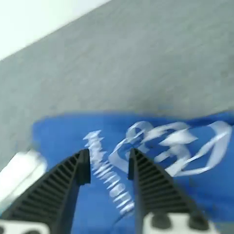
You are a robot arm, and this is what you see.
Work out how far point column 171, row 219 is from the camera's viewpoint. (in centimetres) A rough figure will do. About 8 cm from the camera.
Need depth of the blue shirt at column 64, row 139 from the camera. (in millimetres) Close to 335 mm.
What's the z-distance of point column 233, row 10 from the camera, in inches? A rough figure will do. I'd estimate 15 in.
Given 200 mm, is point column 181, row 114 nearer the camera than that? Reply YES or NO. NO
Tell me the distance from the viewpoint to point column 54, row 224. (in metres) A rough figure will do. Roughly 0.08 m from the viewpoint.
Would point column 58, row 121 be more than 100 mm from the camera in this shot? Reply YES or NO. YES
